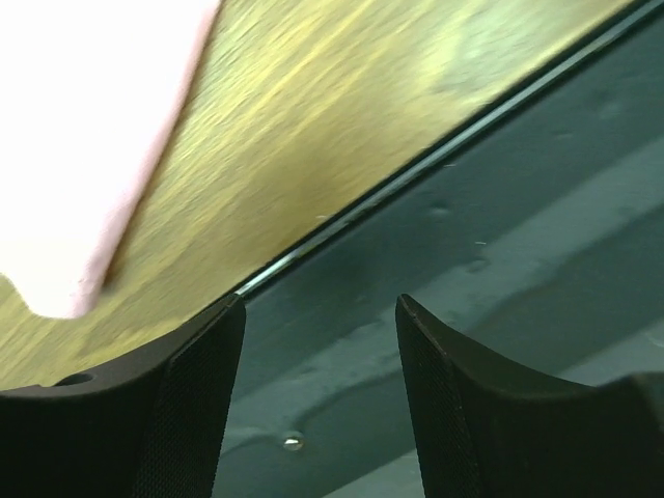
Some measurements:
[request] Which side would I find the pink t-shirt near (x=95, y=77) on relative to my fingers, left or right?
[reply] left
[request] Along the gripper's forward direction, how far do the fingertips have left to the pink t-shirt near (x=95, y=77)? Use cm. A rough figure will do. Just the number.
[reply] 5
